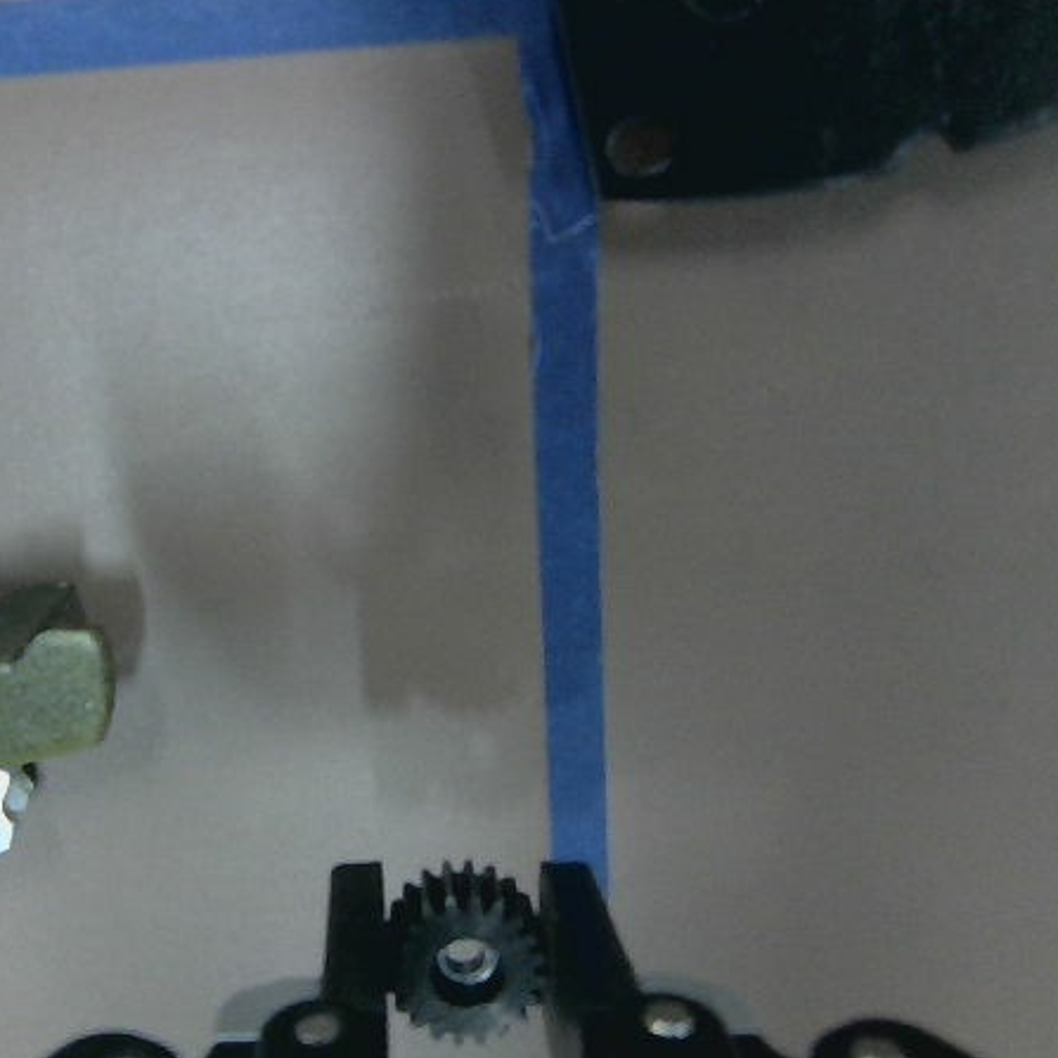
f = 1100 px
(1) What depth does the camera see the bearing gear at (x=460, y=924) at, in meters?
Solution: 0.149 meters.
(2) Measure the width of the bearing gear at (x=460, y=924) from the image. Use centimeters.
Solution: 1.9 centimeters.
